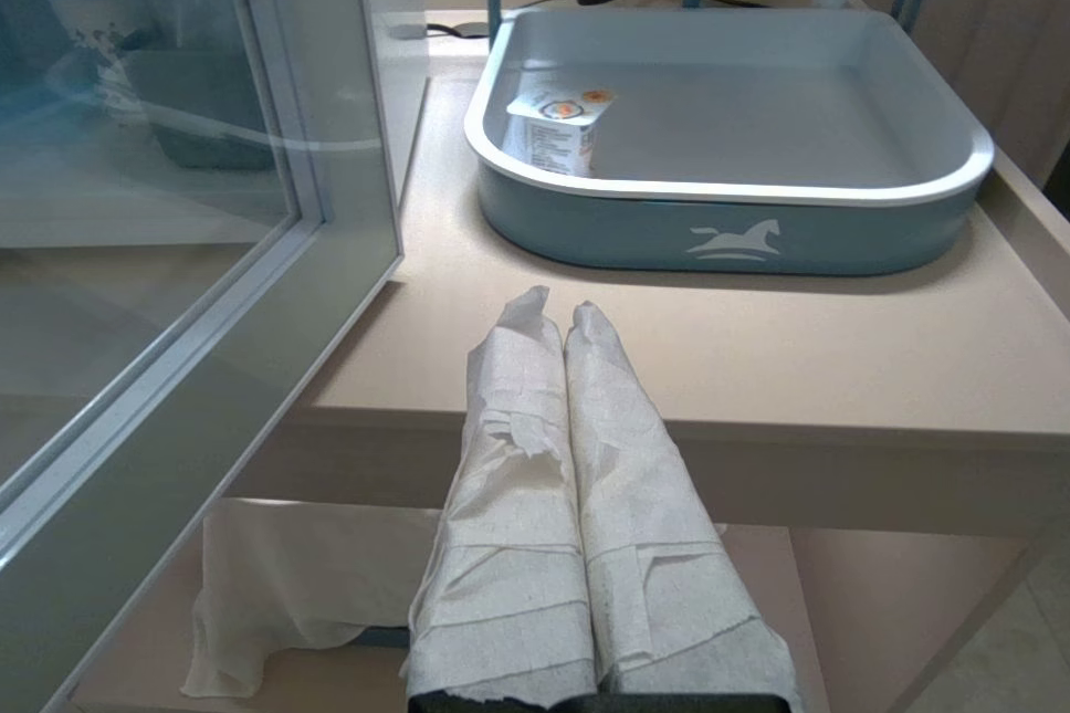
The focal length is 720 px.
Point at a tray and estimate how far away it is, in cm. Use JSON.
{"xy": [791, 147], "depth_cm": 59.0}
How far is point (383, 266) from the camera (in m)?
0.447
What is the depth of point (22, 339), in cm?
44.3
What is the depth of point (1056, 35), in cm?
86.5
